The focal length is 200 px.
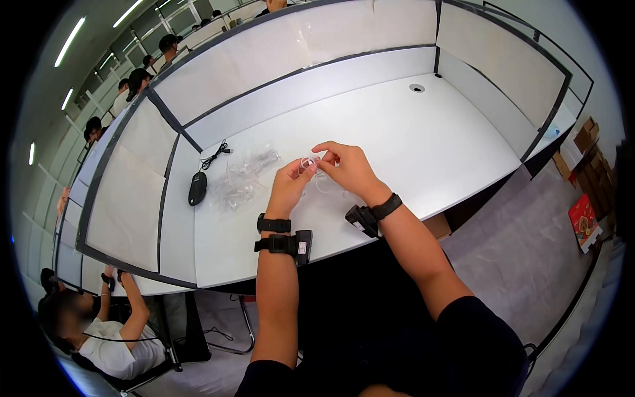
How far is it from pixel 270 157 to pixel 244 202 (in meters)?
0.144

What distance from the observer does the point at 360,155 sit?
37.6 centimetres

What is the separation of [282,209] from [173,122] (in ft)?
1.703

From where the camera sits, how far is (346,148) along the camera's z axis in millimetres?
366

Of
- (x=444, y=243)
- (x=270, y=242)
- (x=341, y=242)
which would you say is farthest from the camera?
(x=444, y=243)

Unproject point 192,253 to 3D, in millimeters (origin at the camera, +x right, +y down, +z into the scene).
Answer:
(-356, 172, 460)

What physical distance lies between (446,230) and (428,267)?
0.889m

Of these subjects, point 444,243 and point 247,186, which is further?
point 444,243

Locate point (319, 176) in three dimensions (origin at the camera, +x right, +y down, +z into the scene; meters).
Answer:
(-0.003, -0.036, 0.501)

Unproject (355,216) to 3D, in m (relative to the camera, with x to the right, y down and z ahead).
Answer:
(0.065, 0.049, 0.379)

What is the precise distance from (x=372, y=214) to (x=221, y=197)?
1.300 ft

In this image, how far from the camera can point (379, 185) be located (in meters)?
0.374

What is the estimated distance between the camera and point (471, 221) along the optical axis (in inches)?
41.47

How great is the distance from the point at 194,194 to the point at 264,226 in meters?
0.311

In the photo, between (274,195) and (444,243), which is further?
(444,243)

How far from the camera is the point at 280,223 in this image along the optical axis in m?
0.370

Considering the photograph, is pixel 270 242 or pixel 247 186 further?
pixel 247 186

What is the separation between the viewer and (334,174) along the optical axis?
382 millimetres

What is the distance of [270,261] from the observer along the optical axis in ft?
1.171

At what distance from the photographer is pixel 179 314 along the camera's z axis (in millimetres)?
612

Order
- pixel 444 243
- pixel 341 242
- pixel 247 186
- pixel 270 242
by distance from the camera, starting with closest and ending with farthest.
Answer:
pixel 270 242 → pixel 341 242 → pixel 247 186 → pixel 444 243

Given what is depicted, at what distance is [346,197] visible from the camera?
46.0 centimetres

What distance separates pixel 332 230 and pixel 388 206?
13.7 centimetres
